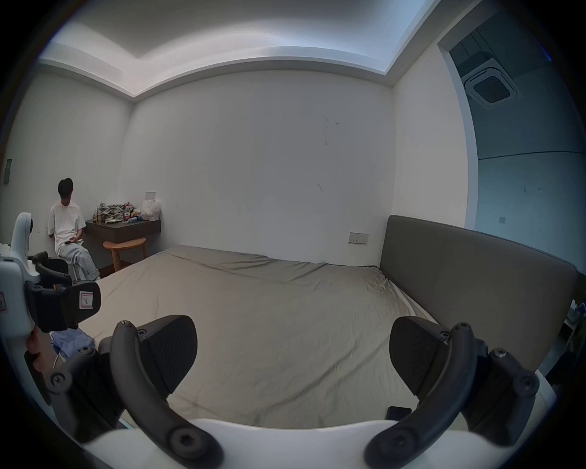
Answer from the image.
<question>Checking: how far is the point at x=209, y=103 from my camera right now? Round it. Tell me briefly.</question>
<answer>1.3 meters, roughly.</answer>
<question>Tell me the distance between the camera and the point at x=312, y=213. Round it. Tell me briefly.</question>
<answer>1.5 meters, roughly.</answer>
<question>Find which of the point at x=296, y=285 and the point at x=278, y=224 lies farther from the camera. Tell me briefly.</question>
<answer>The point at x=278, y=224.</answer>
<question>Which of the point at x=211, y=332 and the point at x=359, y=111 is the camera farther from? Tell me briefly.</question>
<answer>the point at x=359, y=111</answer>
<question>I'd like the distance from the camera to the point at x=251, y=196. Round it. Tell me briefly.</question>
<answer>Looks like 1.4 meters.</answer>
